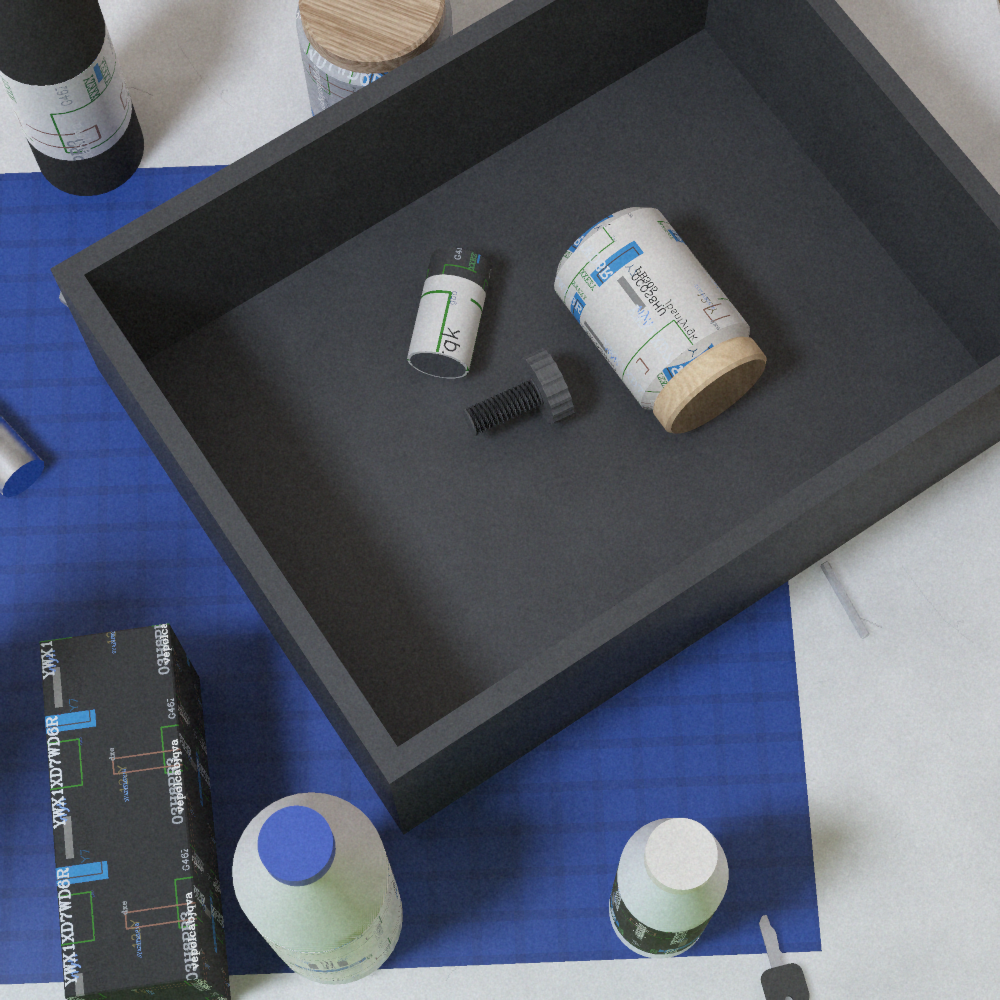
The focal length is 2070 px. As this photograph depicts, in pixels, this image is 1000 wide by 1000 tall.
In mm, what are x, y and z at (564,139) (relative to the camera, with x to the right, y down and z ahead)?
(36, -199, 1141)

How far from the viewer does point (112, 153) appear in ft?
3.63

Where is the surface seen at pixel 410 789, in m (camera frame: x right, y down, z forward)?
(-0.041, 0.131, 0.937)

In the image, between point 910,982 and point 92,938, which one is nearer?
point 92,938

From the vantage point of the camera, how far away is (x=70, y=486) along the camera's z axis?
1.08 m

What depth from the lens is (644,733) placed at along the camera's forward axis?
103.1 cm

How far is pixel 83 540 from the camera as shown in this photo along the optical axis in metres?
1.07

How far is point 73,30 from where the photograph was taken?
1003 mm

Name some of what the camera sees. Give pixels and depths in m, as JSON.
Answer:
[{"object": "jar", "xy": [659, 318], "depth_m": 1.031}, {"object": "bolt", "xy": [525, 396], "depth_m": 1.062}]

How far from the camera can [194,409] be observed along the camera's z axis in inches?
42.86

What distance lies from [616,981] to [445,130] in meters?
0.44

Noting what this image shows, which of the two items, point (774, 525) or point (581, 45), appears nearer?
point (774, 525)

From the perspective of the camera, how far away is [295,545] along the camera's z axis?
106.3 centimetres

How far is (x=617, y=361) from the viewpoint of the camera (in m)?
1.05

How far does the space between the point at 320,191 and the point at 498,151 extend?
12.8 centimetres

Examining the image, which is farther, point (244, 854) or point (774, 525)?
point (774, 525)

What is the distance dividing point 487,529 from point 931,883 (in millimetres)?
282

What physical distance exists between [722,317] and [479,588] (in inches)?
7.24
